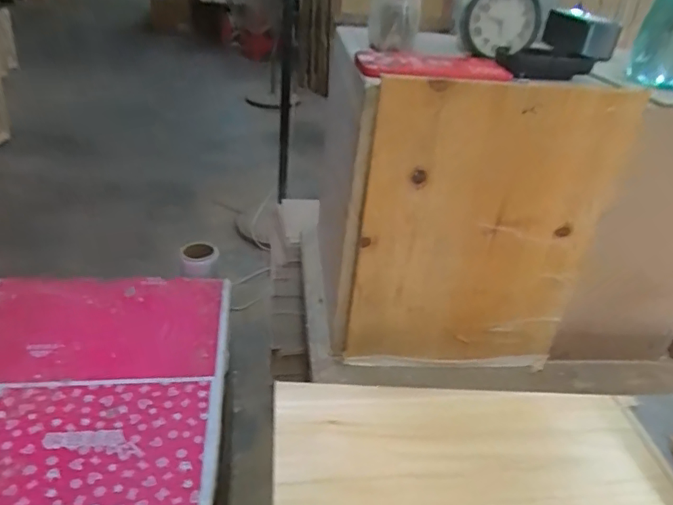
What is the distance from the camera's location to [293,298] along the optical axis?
45.10 inches

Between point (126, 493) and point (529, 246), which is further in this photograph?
point (126, 493)

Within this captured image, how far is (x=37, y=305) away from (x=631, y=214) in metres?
1.092

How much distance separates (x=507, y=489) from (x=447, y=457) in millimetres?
65

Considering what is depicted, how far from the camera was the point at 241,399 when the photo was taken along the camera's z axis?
4.679ft

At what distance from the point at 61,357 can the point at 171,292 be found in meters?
0.255

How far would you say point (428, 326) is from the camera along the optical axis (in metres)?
0.668

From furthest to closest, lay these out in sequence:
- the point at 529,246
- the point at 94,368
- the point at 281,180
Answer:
the point at 281,180 > the point at 94,368 > the point at 529,246

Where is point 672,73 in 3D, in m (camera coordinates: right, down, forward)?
(0.386, -0.206, 0.593)

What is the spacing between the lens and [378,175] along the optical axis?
0.563m

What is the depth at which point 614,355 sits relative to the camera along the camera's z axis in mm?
734

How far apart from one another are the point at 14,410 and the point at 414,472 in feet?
2.306

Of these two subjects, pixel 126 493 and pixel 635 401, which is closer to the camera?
pixel 635 401

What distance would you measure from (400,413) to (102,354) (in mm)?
677

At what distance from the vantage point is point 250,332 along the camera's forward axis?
63.70 inches

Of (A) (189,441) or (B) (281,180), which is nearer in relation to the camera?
(A) (189,441)

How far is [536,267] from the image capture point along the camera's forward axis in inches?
24.91

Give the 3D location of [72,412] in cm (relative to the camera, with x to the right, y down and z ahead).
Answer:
(-44.9, 27.2, 87.7)

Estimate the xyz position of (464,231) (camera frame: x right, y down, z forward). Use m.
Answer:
(0.148, -0.025, 0.597)

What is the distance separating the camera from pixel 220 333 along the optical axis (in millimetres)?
1090

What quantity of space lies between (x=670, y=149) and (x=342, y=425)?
1.546 ft

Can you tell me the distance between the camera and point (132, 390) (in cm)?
93.0

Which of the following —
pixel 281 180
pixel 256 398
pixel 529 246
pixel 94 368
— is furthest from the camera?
pixel 281 180
